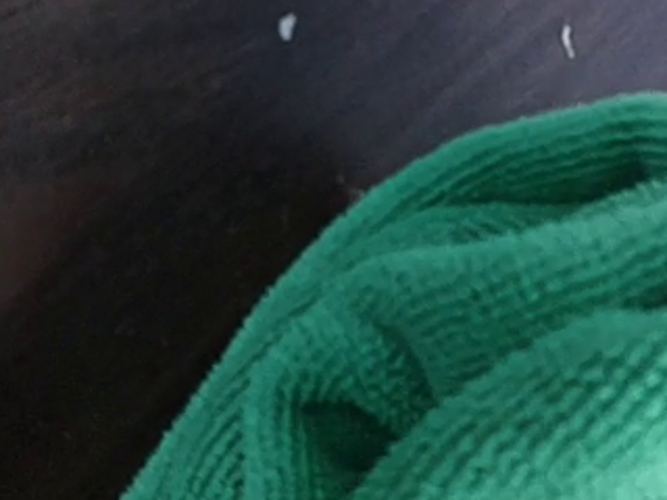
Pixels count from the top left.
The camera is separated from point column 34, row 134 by 7.0 centimeters.
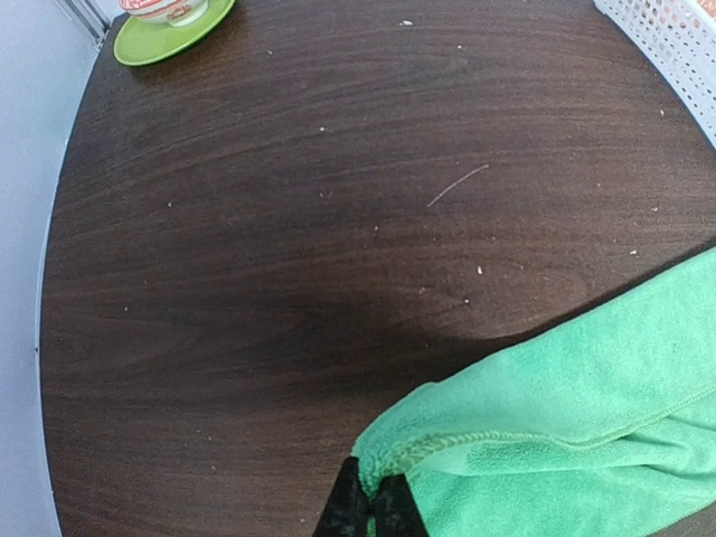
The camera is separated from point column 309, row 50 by 28.7 centimeters.
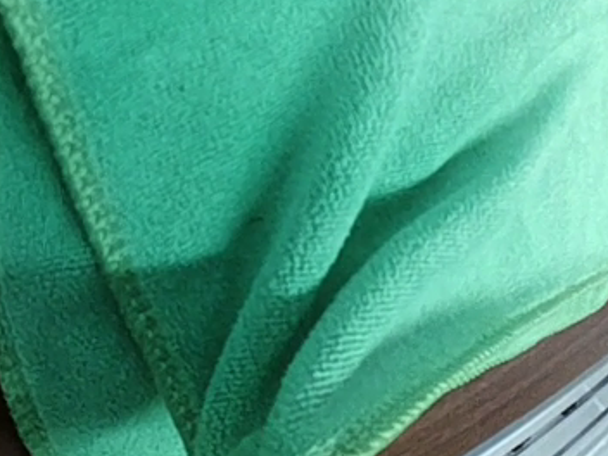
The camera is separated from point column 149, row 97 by 10.6 centimeters.
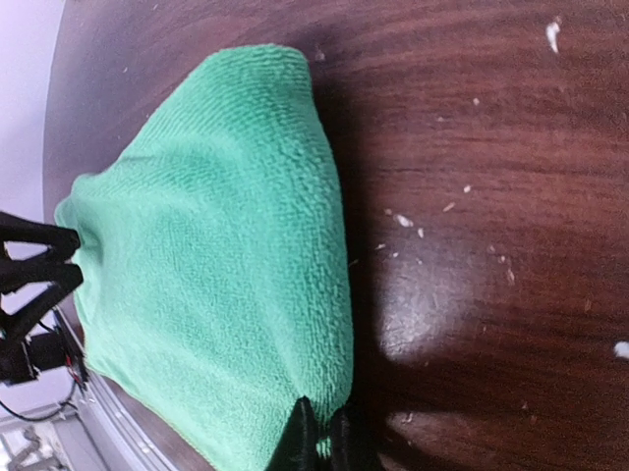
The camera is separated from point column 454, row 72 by 6.5 centimeters.
